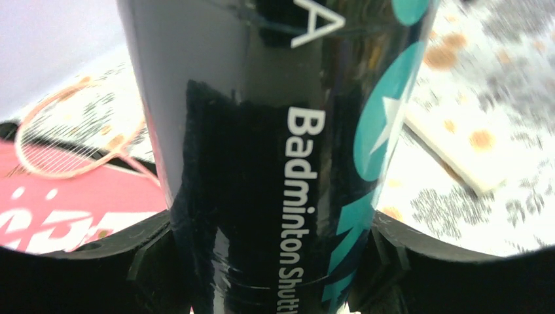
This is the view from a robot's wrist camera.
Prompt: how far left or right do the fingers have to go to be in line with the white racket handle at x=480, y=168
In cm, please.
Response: The left/right displacement of the white racket handle at x=480, y=168 relative to the tool tip is 20.8 centimetres to the right.

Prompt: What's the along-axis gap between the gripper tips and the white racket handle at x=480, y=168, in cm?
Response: Along the tool axis, the white racket handle at x=480, y=168 sits beyond the tool tip by 9.5 centimetres.

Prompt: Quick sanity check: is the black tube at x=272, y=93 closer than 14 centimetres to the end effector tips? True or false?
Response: True

